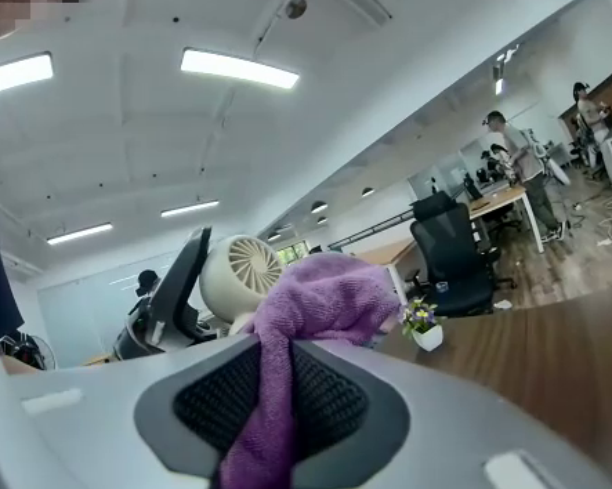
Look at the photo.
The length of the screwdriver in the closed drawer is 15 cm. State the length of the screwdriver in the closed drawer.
15 cm
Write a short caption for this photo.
Gripper holding a purple cloth in an office
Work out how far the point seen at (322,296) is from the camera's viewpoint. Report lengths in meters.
0.11
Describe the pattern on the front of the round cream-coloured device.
Slats radiating from the centre
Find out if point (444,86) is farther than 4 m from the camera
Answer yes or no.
No
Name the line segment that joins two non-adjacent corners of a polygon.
A diagonal
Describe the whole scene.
A gripper with dark, textured jaws holds a purple cloth over a desk in a bright office. A cream-coloured fan and a small white pot of artificial-looking flowers are nearby, with a black office chair behind them. People stand near desks in the background on the right, and long lights hang from the white ceiling.
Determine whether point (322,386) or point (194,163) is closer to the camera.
point (322,386)
